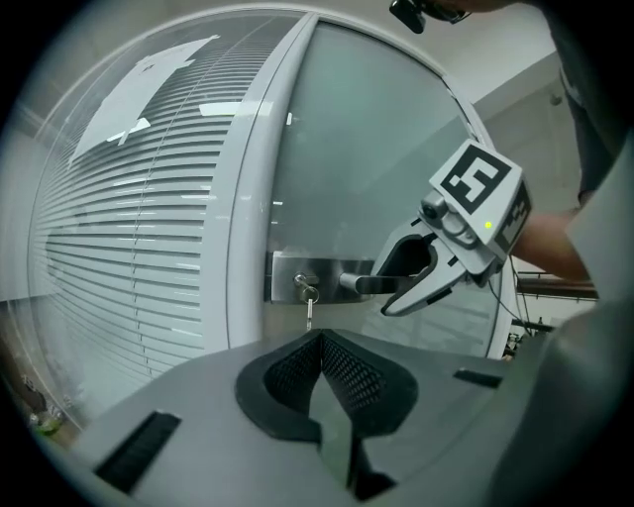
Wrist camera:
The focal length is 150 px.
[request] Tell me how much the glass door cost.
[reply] The photo can't show how much the glass door cost.
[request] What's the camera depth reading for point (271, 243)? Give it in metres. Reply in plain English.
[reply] About 0.223 meters.
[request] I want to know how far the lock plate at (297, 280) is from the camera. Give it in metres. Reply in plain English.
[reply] Depth: 0.190 meters.
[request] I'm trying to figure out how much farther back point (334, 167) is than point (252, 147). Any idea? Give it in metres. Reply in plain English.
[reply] Something like 0.084 meters.
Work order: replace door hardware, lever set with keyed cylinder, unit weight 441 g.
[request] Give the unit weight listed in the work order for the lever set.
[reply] The work order lists a unit weight of 441 g for the lever set.
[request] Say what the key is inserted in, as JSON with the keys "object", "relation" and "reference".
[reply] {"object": "key", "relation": "in", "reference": "door lock"}
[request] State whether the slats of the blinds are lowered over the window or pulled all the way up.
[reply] The slats of the blinds are lowered over the window.
